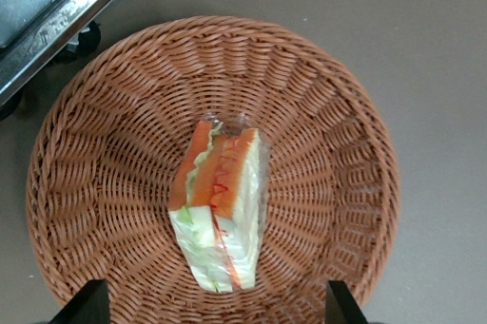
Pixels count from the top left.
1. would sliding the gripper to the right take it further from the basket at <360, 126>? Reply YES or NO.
NO
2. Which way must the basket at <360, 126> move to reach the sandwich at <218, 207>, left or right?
left
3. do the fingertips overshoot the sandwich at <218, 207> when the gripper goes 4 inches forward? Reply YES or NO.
YES
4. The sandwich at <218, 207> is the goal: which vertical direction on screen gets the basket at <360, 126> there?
down
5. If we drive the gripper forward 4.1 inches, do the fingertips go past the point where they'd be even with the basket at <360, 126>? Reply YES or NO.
NO
